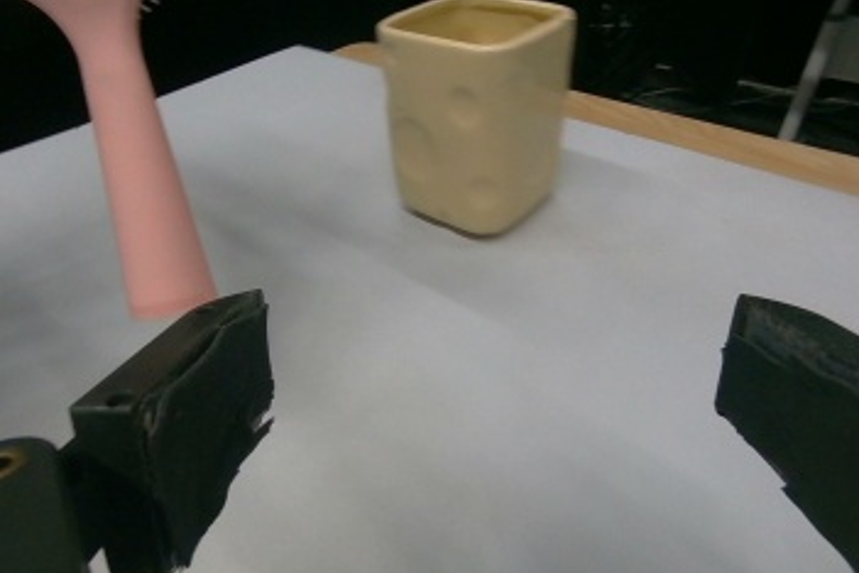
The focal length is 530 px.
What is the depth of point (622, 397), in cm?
22.8
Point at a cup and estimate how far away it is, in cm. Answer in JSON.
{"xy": [478, 52], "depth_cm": 23.9}
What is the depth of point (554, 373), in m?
0.240
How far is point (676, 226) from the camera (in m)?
0.315
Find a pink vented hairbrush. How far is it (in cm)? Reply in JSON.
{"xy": [167, 280], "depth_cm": 18.0}
